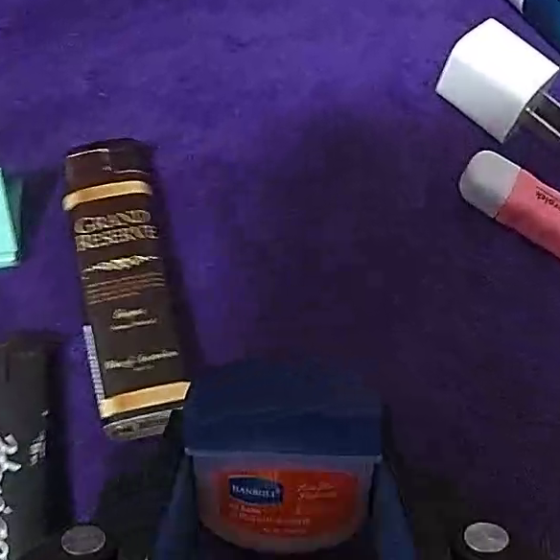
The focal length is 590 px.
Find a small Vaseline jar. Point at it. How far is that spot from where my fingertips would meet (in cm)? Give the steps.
Where the fingertips would meet: at (280, 431), depth ≈ 13.1 cm
Small Vaseline jar: at (282, 444), depth ≈ 9.9 cm
Forward = object depth − fingertip depth = 9.9 − 13.1 = -3.2 cm
Right of the fingertips ≈ 0.0 cm
Down from the fingertips ≈ -0.6 cm
Straight-line distance = √(forward² + right² + down²) = √((-3.2)² + 0.0² + (-0.6)²) = 3.3 cm
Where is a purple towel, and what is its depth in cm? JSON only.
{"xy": [277, 46], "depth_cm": 18.9}
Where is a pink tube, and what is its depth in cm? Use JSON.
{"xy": [495, 185], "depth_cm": 15.8}
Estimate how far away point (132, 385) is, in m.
0.127
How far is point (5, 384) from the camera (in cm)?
12.3
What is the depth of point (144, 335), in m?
0.132
